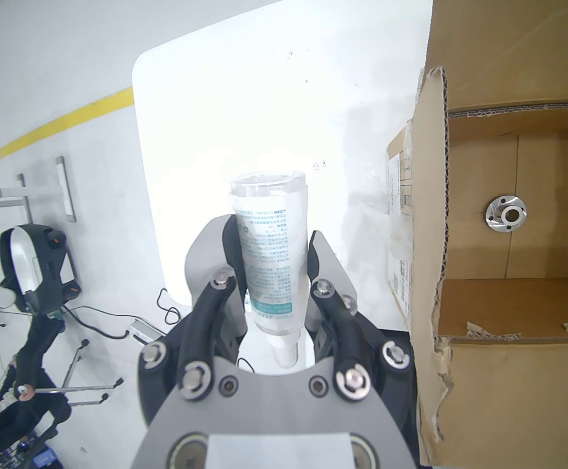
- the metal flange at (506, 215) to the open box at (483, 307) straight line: 5.5 inches
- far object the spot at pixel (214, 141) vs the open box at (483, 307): the spot at pixel (214, 141)
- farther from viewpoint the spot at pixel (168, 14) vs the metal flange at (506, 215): the spot at pixel (168, 14)
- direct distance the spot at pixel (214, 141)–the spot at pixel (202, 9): 44.2 inches
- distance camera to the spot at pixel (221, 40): 14.8 inches
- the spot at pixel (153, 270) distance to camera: 55.8 inches
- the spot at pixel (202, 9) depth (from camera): 38.4 inches
